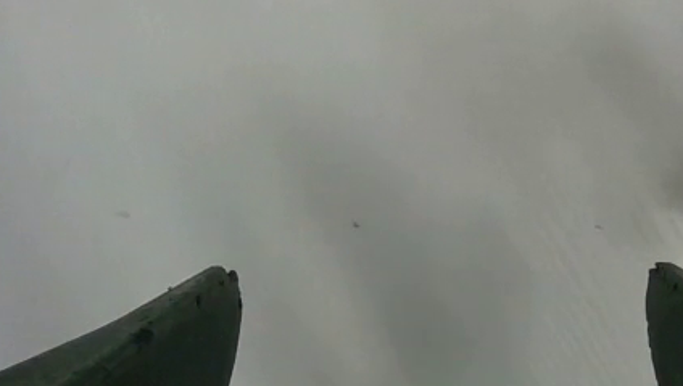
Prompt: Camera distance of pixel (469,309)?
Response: The depth is 20.2 cm.

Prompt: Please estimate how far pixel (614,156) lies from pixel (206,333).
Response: The distance is about 12.8 cm.

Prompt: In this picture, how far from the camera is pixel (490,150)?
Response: Approximately 20.3 cm.

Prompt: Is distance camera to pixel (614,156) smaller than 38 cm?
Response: yes

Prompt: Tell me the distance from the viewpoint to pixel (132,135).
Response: Its depth is about 22.3 cm.

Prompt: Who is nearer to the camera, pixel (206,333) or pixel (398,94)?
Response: Pixel (206,333) is the nearer one.

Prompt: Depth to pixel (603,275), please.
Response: I'd say 19.5 cm.

